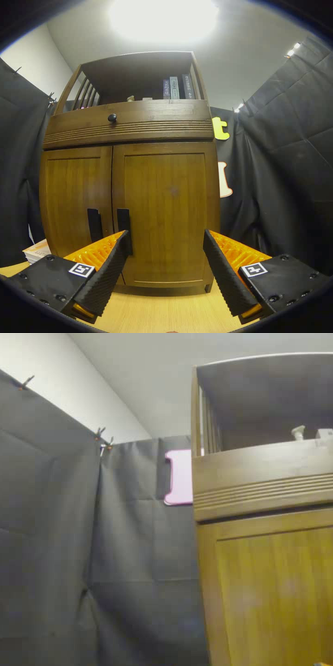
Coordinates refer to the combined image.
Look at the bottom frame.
Of the point at column 34, row 547 and the shoe cabinet at column 332, row 572, the one nearer the lens is the shoe cabinet at column 332, row 572.
The range from the camera to the point at column 144, row 451 is one thousand three hundred forty-four millimetres.
The distance between the camera and the point at column 44, row 575 comes out to nine hundred twenty millimetres.
distance from the point at column 234, row 455 to the shoe cabinet at column 332, row 572 is roughly three hundred six millimetres
